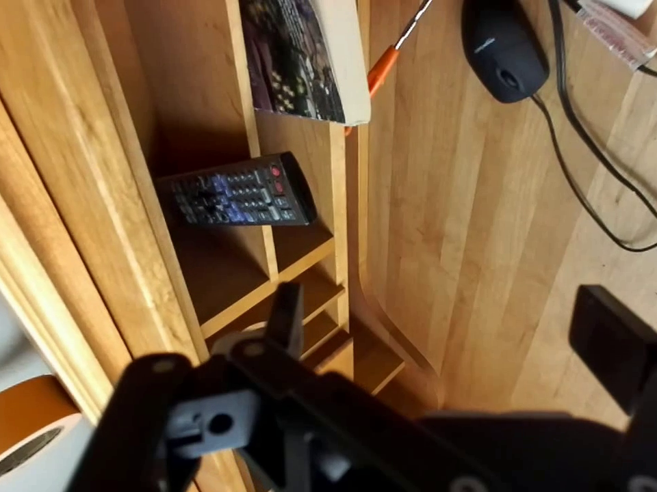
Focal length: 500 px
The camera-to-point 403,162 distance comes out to 621 mm.
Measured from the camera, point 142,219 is 261 mm away.
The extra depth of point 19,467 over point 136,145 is 250 mm.
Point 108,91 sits 223 mm from the camera.
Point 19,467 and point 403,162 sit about 523 mm from each other.
